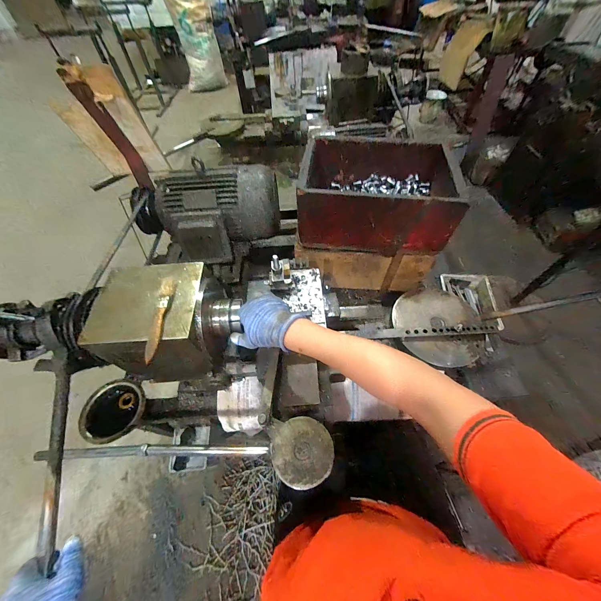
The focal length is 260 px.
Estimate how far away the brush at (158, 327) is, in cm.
41.4
